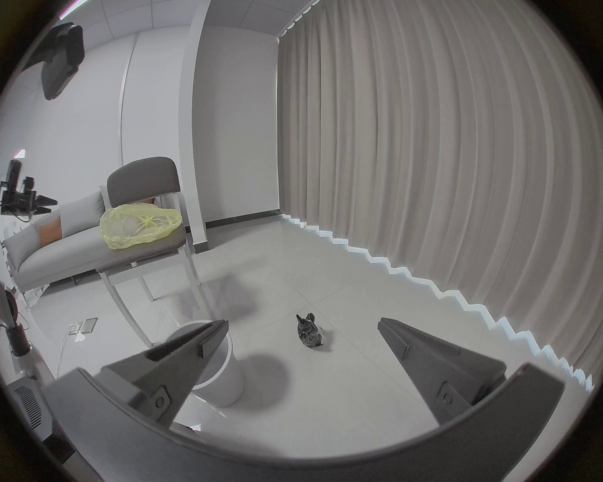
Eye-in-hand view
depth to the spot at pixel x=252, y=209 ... 7.4 feet
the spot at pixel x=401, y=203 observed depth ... 3.1 feet
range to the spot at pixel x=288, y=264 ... 3.9 feet
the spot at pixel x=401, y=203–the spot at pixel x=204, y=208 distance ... 7.0 feet
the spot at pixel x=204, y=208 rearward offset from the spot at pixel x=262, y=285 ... 3.0 feet
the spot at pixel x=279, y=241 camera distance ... 5.3 feet
